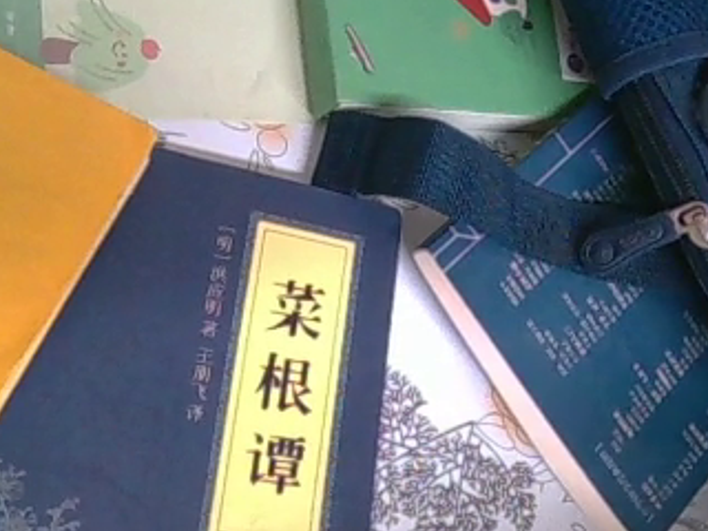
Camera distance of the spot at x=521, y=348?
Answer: Around 10.5 in.
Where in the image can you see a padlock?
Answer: I'd need a view that shows the padlock, and this one doesn't.
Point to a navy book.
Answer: x=167, y=516
